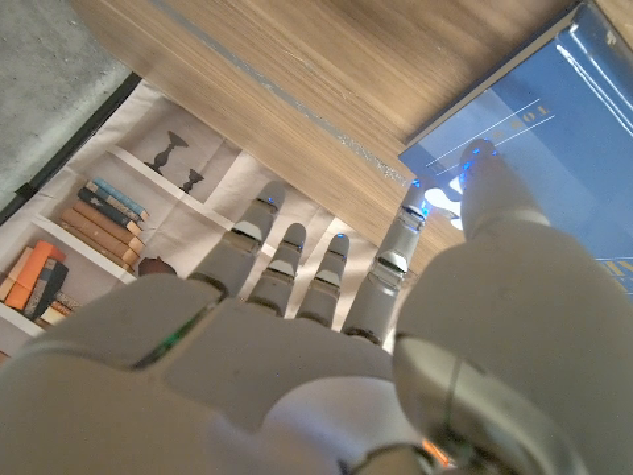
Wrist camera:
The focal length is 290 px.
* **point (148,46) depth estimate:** 19 inches.
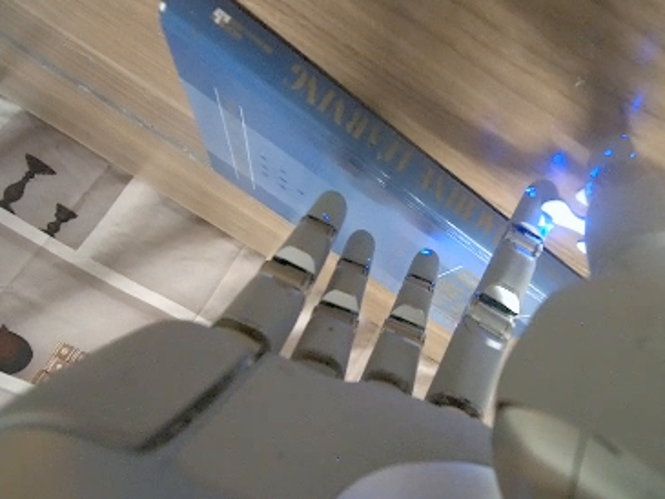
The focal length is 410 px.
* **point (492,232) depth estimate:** 7 inches.
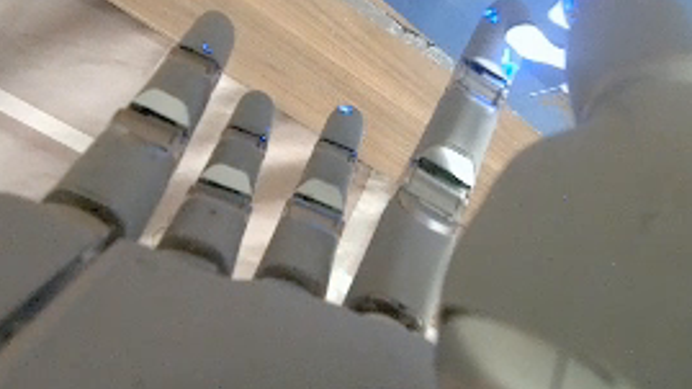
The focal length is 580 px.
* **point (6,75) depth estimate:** 21 inches.
